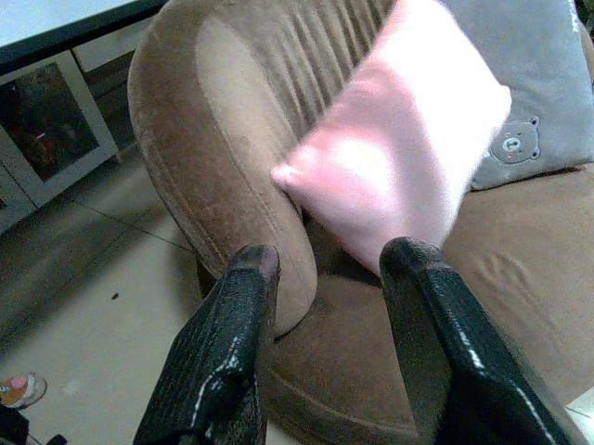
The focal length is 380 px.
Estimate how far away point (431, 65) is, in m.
0.510
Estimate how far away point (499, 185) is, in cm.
67.2
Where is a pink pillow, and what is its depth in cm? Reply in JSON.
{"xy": [382, 171], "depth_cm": 48.0}
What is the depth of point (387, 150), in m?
0.482
